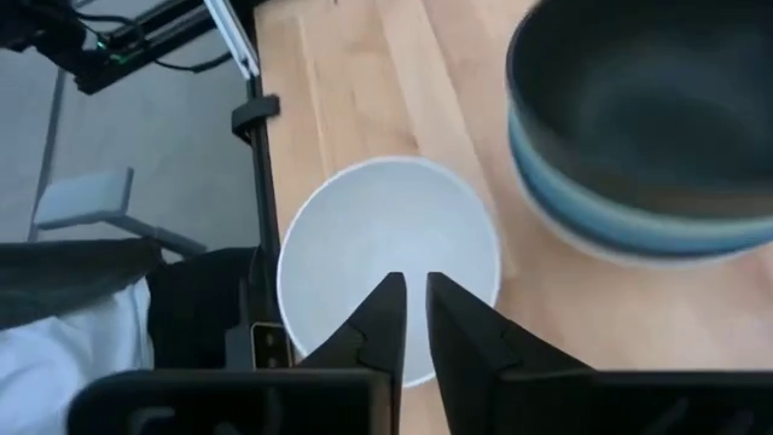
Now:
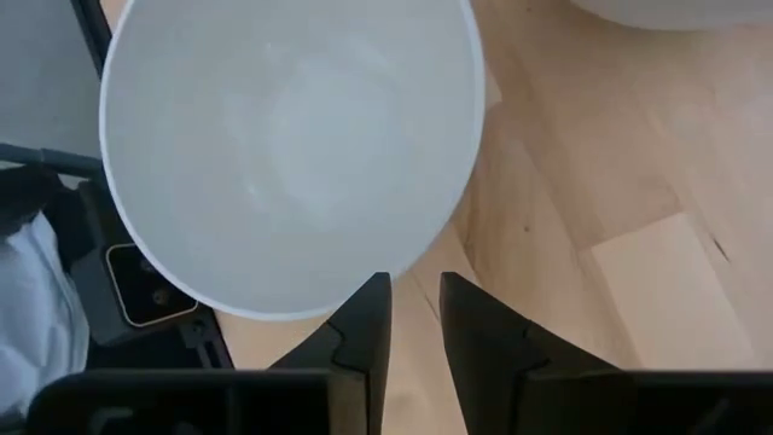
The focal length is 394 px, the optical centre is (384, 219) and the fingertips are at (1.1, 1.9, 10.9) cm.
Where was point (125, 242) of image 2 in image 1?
[268, 322]
